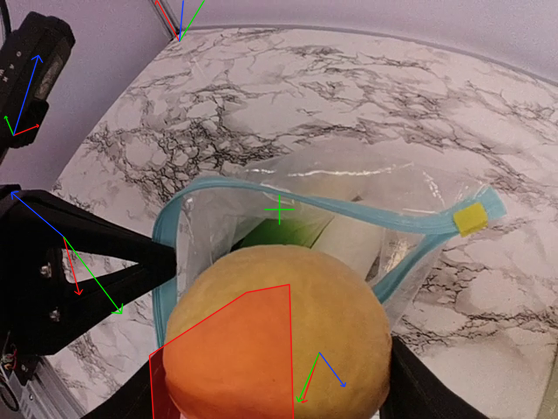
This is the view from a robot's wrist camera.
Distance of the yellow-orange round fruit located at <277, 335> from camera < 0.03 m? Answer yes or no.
no
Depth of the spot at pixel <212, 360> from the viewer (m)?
about 0.065 m
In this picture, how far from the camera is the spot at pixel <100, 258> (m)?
about 0.370 m
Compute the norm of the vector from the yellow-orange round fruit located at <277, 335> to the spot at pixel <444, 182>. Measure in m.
about 0.301 m
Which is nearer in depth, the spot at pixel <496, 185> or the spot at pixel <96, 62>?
the spot at pixel <496, 185>
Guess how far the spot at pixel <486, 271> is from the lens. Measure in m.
about 0.239 m
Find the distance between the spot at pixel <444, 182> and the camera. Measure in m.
about 0.294 m
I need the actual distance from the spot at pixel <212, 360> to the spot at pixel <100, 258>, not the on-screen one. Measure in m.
about 0.381 m
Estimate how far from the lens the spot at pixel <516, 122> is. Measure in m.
about 0.299 m
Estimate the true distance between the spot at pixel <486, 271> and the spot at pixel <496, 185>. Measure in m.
about 0.103 m
